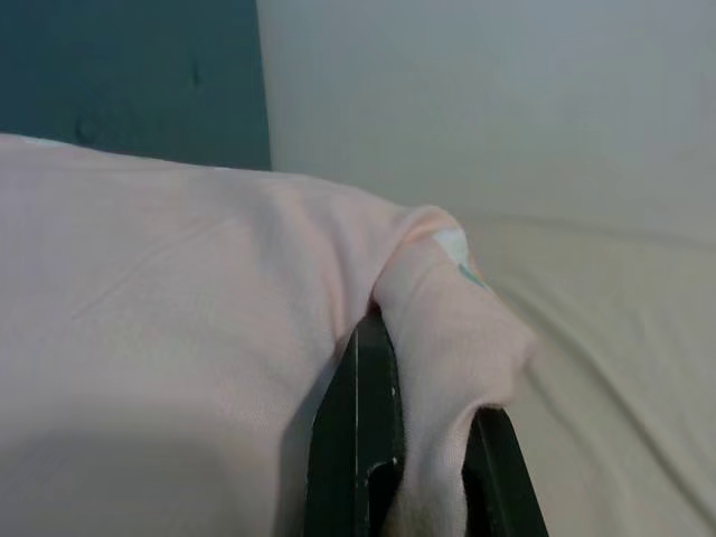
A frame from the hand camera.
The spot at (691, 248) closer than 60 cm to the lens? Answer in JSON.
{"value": false}

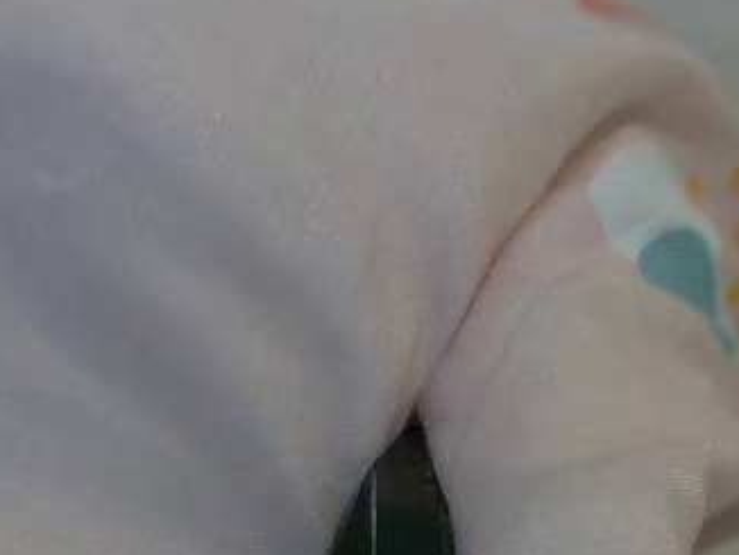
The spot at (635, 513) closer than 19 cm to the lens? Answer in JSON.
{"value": true}

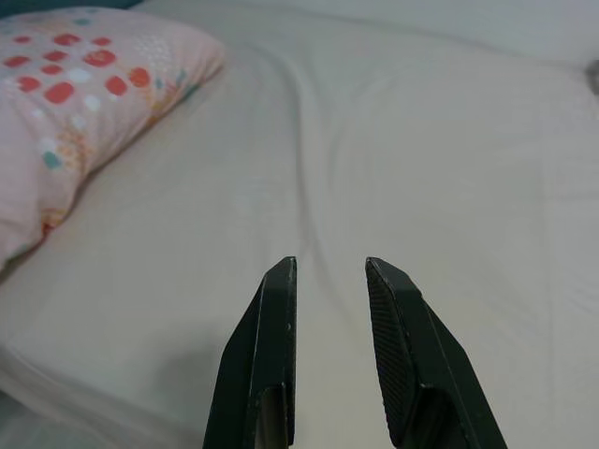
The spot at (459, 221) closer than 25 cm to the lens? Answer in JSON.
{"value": false}

